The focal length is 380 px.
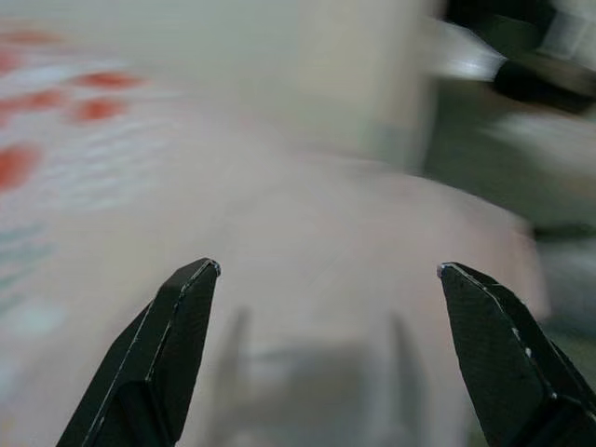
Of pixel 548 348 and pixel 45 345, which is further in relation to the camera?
pixel 45 345

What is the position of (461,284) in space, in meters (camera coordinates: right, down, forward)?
(0.044, 0.018, 0.102)

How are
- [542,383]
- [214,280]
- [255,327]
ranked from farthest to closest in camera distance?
[255,327], [214,280], [542,383]

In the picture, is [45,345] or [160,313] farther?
[45,345]

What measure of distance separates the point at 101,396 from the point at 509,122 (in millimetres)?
1035

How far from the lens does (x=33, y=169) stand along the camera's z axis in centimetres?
18.6

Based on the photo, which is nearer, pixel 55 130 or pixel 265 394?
pixel 265 394

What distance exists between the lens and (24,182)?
0.592ft

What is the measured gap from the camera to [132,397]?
2.68 inches

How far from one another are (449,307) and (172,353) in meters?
0.077

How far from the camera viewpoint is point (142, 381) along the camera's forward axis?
0.067m

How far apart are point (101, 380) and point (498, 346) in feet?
0.266

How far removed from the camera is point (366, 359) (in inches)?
6.24

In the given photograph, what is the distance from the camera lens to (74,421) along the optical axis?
2.43 inches

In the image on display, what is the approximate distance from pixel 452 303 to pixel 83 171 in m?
0.184

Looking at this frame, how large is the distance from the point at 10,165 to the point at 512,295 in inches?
8.67

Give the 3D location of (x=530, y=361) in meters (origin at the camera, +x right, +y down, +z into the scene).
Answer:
(0.044, 0.027, 0.072)

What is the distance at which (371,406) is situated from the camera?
0.500ft

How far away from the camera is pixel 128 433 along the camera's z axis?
0.070m

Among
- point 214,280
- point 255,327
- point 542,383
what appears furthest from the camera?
point 255,327

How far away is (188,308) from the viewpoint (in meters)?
0.088

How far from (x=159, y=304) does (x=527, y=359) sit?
0.076m

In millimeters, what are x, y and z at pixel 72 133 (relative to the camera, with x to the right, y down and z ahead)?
(-126, -48, 207)
